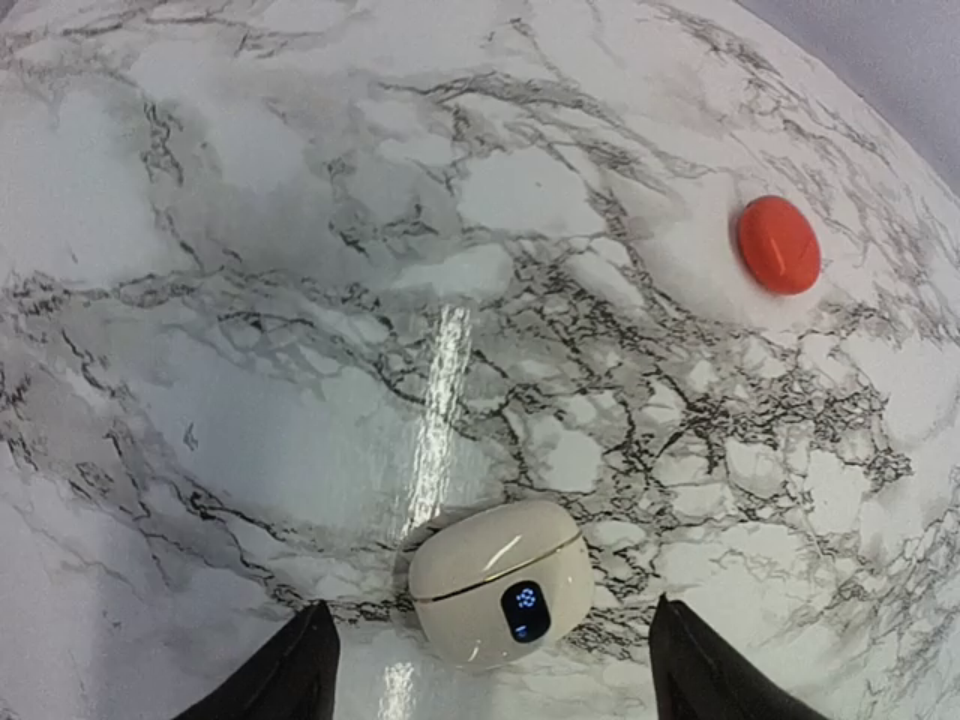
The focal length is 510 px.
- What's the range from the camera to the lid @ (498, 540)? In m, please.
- 0.135 m.
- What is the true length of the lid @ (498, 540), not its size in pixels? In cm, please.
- 4.9 cm.
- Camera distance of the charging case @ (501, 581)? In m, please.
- 0.129 m.
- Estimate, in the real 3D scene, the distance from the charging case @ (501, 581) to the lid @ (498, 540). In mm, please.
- 11 mm.
